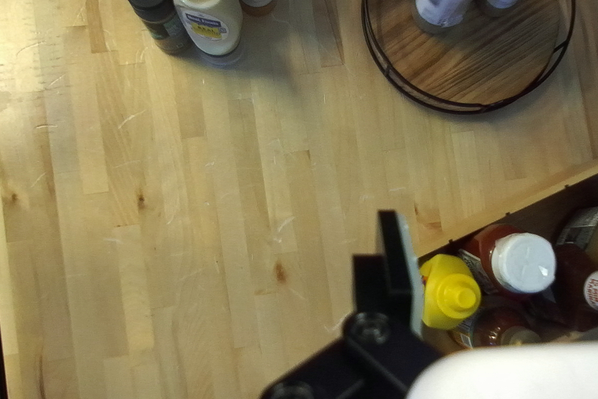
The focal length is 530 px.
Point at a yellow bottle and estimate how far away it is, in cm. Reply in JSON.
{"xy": [451, 294], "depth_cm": 45.8}
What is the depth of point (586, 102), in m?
0.64
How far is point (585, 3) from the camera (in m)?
0.65
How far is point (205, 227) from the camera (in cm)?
59.1
